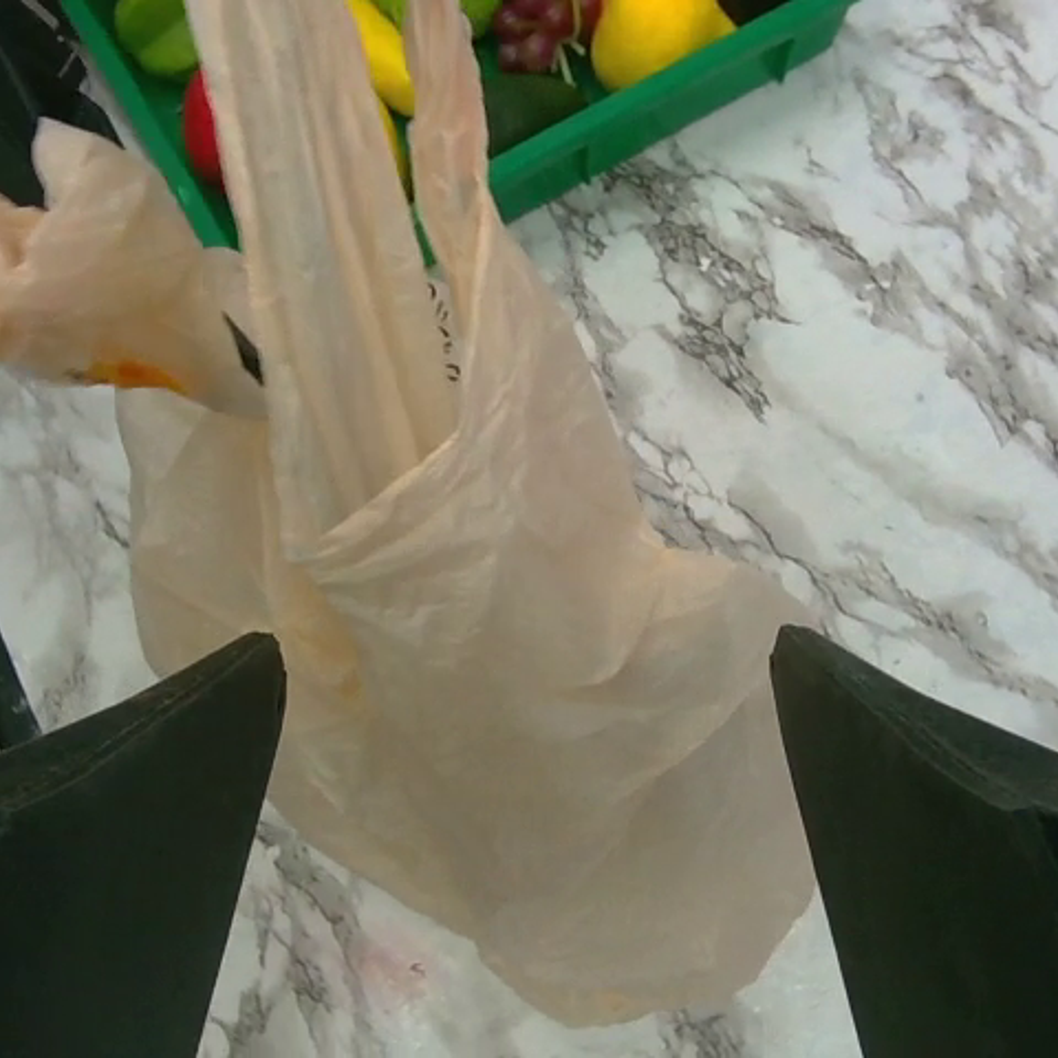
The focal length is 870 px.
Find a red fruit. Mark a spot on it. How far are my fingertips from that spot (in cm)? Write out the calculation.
Where the fingertips would meet: at (525, 648), depth ~ 14.9 cm
Red fruit: at (199, 137), depth ~ 41.6 cm
Forward = object depth - fingertip depth = 41.6 - 14.9 = 26.7 cm
Right of the fingertips ~ -16.9 cm
Down from the fingertips ~ -21.2 cm
Total distance = sqrt(forward**2 + right**2 + down**2) = sqrt(26.7**2 + (-16.9)**2 + (-21.2)**2) = 38.1 cm
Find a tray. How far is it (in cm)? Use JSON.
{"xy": [622, 122], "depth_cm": 41.5}
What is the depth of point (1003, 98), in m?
0.481
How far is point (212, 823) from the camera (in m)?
0.117
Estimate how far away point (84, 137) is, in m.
0.125
